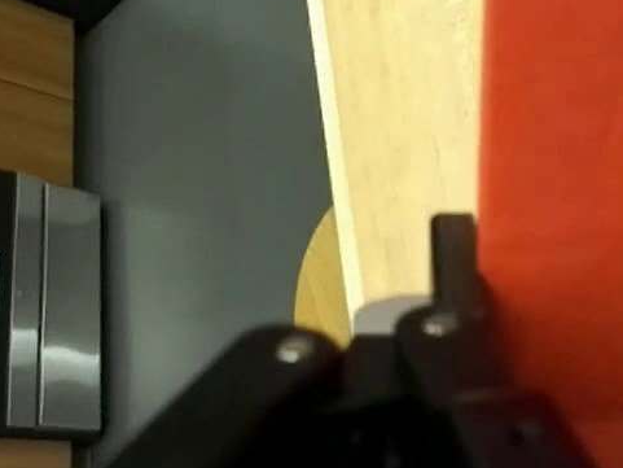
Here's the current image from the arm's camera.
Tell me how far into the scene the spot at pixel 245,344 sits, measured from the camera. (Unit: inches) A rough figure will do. 5 inches or so.
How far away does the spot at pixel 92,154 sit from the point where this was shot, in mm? Close to 2784 millimeters.
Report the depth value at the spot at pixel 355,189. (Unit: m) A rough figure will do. Around 0.75 meters.
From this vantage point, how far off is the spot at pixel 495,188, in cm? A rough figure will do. Depth: 13 centimeters.
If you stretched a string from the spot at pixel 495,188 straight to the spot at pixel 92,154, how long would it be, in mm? It's about 2743 millimeters.
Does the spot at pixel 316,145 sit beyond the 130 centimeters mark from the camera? Yes.
